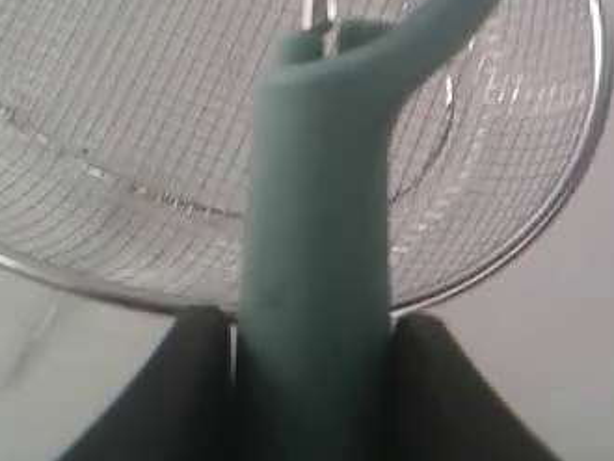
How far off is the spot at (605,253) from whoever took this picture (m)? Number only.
0.338
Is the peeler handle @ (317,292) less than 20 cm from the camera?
Yep
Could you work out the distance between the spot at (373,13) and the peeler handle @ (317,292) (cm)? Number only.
27.5
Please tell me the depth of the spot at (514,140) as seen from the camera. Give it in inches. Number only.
12.9
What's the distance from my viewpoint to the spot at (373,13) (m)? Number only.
0.364
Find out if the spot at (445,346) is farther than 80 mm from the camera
Yep
